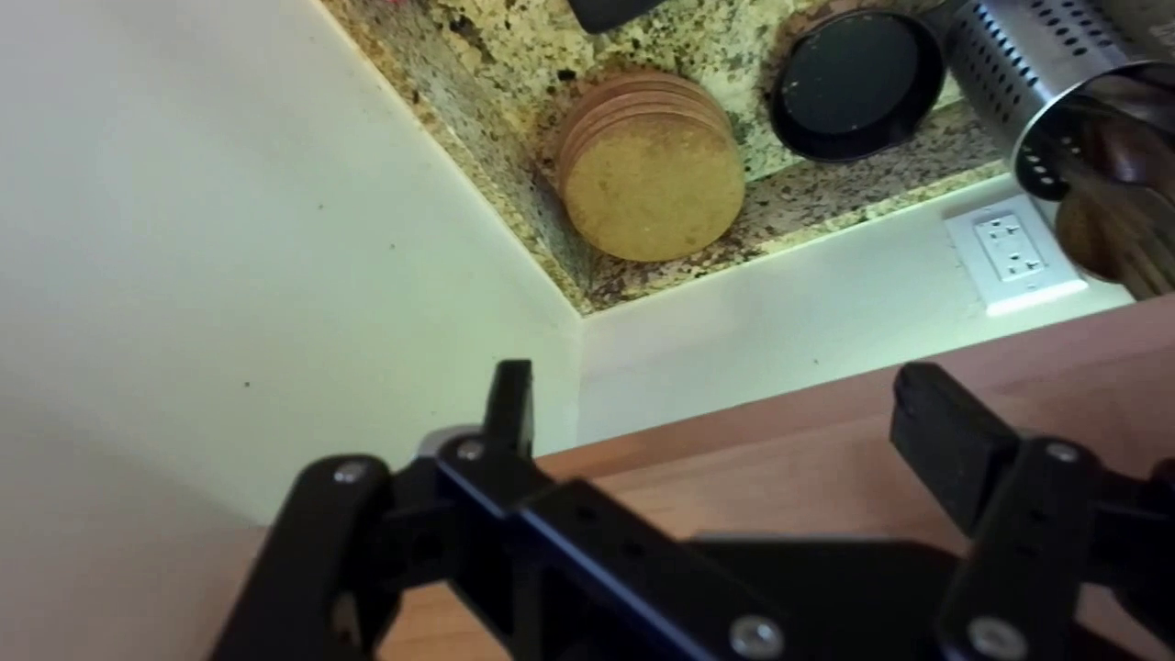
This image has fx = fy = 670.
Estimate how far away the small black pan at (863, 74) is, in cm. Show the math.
Physical size: about 15.5 cm
Opposite edges: (789, 52), (925, 118)
Apparent size = sqrt((925 - 789)^2 + (118 - 52)^2) = 151 px
Depth = focal length * physical size / apparent size = 670 * 15.5 / 151 = 68.8 cm
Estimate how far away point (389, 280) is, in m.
0.508
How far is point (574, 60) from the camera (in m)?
0.657
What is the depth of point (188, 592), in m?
0.318
